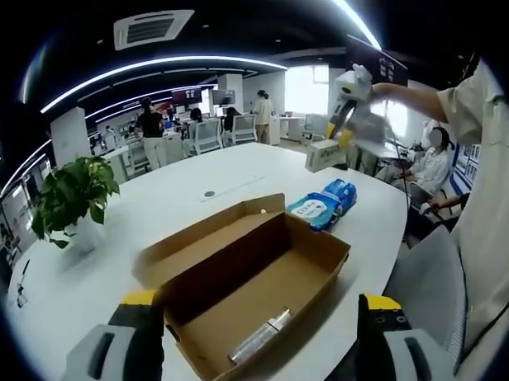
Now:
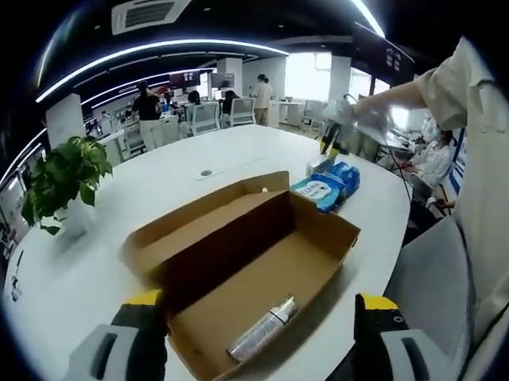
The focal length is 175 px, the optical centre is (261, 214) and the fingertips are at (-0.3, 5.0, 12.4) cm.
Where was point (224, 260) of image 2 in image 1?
[226, 276]
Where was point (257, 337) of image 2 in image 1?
[256, 344]
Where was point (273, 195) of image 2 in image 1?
[270, 216]
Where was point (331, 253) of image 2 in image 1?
[325, 268]
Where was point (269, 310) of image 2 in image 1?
[267, 321]
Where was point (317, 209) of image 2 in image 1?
[311, 229]
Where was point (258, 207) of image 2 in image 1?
[257, 228]
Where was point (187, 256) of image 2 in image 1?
[193, 274]
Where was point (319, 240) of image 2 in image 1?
[313, 256]
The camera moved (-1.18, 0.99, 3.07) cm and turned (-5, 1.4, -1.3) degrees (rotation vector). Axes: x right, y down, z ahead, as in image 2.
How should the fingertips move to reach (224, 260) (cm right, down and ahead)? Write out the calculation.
Match in image 1: (226, 276)
Lens distortion: small
Without the rotation = (226, 276) rotated by (5, -1.4, 1.3) degrees = (221, 259)
Disparity in x = 221 - 224 = -3 px, too small to triangulate
Depth ≈ 27.6 cm
Right of the camera ≈ -6.2 cm
Down from the camera ≈ 7.5 cm
From the fingertips = (right, down, depth) - fingertips = (-6.2, 7.5, 27.6) - (-0.3, 5.0, 12.4) = (-5.9, 2.5, 15.2) cm
Is that point where the fingertips would close? no
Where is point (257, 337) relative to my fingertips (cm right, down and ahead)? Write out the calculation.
Match in image 1: (256, 344)
Lens distortion: too large to triangulate
Depth ≈ 17.7 cm
Right of the camera ≈ -0.6 cm
Down from the camera ≈ 15.3 cm
From the fingertips = (right, down, depth) - fingertips = (-0.6, 15.3, 17.7) - (-0.3, 5.0, 12.4) = (-0.3, 10.3, 5.3) cm
Is that point where the fingertips would close? no
